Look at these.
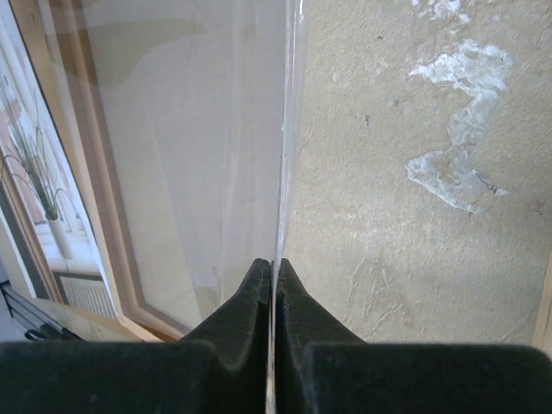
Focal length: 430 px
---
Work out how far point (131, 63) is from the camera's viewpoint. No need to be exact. Roughly 278 millimetres.
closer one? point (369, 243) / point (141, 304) Point (369, 243).
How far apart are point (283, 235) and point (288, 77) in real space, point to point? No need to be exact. Roughly 83 millimetres.
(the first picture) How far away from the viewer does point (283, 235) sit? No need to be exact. Roughly 230 millimetres.
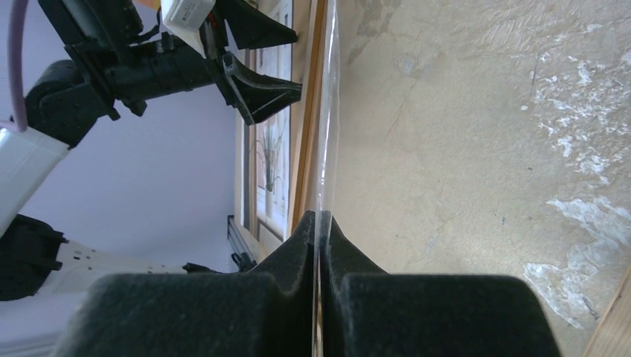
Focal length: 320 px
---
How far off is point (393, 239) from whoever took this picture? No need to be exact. Roughly 262 millimetres.
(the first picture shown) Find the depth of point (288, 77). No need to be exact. Roughly 193 millimetres.
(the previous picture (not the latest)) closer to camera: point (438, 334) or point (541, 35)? Point (541, 35).
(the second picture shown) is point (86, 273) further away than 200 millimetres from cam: Yep.
